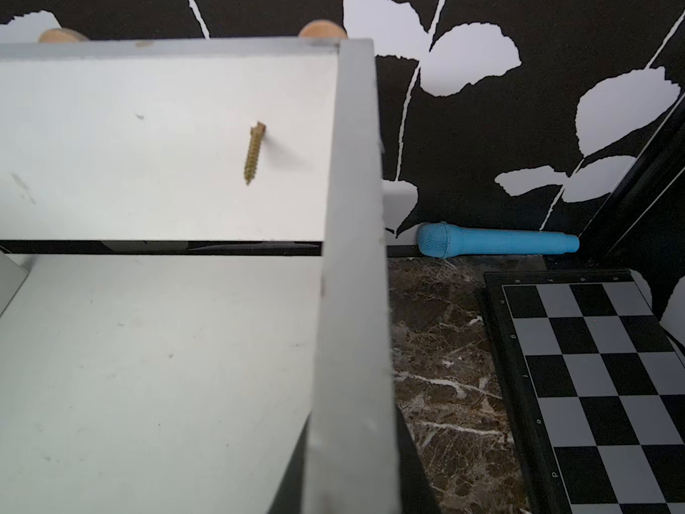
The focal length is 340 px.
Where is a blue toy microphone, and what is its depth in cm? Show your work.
Location: (443, 240)
Endpoints: (417, 239), (578, 239)
Apparent span = 578 − 417 = 161 px
Physical span ≈ 23.6 cm
Distance = focal length × physical span ÷ apparent span = 340 × 23.6 ÷ 161 = 49.8 cm
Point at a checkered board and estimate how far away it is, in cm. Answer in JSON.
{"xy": [625, 452], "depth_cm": 30.8}
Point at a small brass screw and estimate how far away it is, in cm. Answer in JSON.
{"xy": [259, 129], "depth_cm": 11.7}
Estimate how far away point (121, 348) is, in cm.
16.7
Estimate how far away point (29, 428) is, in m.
0.145
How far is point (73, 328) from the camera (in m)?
0.174
